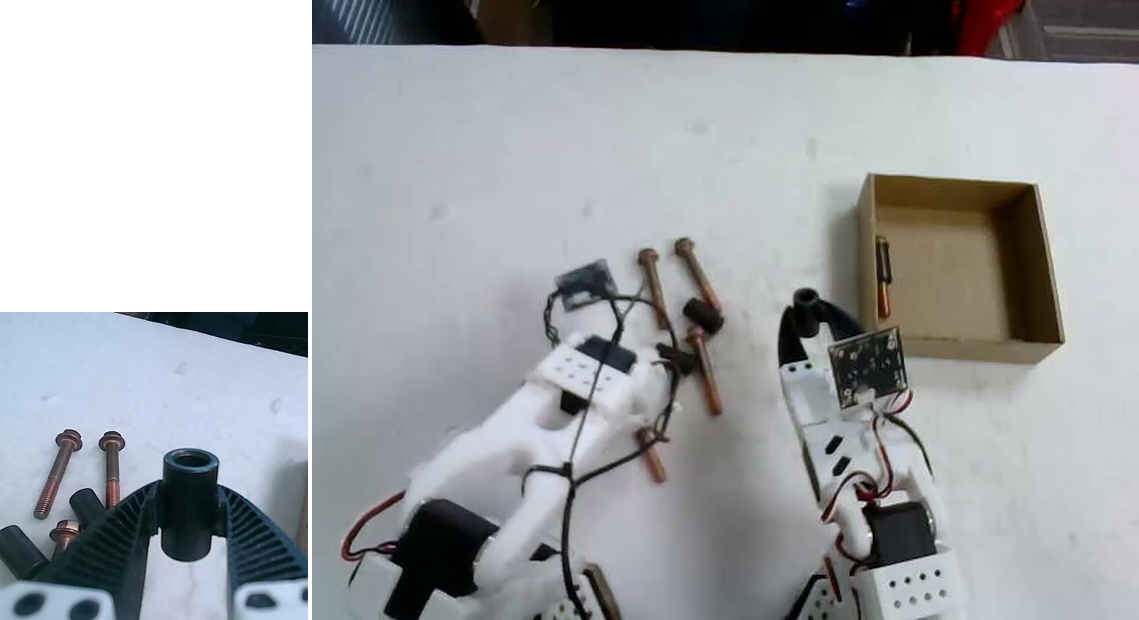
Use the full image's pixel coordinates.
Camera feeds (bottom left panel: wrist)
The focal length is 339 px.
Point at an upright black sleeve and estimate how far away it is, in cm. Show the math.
Location: (190, 503)
Edges: (187, 449), (187, 561)
Apparent span = 561 - 449 = 112 px
Physical span ≈ 4.2 cm
Distance = focal length · physical span / apparent span = 339 · 4.2 / 112 = 12.7 cm
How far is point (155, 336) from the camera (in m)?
0.42
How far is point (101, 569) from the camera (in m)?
0.09
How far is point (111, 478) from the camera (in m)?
0.24
